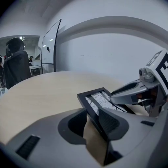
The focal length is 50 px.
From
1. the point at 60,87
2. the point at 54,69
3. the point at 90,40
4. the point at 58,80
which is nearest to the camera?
the point at 60,87

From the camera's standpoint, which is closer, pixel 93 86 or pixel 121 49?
pixel 93 86

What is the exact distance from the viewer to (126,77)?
459 mm

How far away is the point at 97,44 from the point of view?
56.4 cm

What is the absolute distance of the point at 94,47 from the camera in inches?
23.57

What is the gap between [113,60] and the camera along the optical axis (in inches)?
20.01

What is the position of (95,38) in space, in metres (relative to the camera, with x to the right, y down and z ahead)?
(0.142, -0.652, 0.548)

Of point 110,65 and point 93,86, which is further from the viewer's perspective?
point 110,65

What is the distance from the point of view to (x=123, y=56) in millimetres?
419

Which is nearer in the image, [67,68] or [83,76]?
[83,76]

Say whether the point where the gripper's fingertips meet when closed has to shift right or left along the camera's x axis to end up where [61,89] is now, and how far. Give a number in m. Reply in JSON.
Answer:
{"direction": "left", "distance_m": 0.144}

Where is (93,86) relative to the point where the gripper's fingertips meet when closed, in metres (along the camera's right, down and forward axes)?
(0.034, -0.039, 0.197)

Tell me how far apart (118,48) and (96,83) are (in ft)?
1.75

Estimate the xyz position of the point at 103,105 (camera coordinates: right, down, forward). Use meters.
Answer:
(0.052, 0.060, 0.121)

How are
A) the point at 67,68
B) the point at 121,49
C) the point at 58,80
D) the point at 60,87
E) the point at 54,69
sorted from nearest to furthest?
1. the point at 60,87
2. the point at 58,80
3. the point at 121,49
4. the point at 54,69
5. the point at 67,68

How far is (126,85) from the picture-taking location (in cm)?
12.3

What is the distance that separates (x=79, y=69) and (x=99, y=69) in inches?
15.42

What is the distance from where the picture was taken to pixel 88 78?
42.9cm

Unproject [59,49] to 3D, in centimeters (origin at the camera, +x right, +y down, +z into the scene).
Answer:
(-67.0, -91.6, 112.0)

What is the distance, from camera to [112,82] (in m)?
0.38

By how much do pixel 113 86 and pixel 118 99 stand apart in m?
0.23

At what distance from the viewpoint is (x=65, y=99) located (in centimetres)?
19.0

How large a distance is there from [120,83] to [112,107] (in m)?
0.35

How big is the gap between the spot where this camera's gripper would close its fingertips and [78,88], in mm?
178

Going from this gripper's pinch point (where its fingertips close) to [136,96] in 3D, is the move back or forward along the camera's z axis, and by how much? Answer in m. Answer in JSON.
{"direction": "back", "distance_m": 0.042}

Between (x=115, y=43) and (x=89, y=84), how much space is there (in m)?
0.60

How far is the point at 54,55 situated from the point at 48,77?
1.881ft
